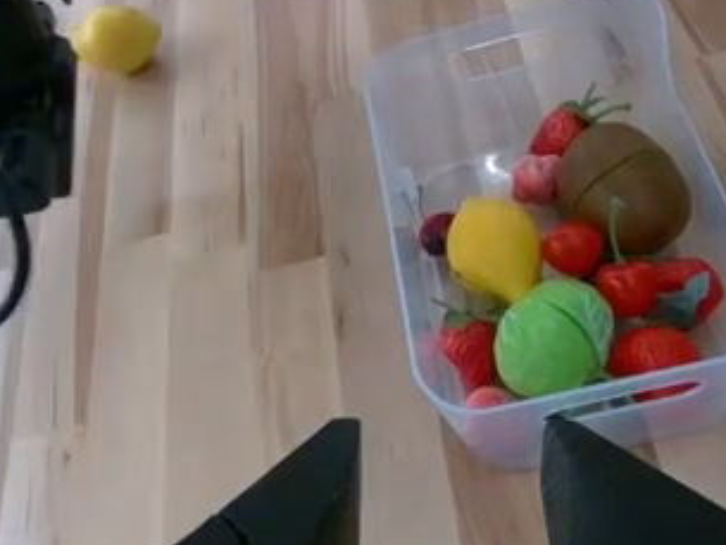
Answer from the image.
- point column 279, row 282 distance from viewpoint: 41cm.
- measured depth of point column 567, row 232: 34cm.
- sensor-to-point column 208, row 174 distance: 47cm.
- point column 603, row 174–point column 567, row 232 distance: 3cm.
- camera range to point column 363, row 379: 37cm.
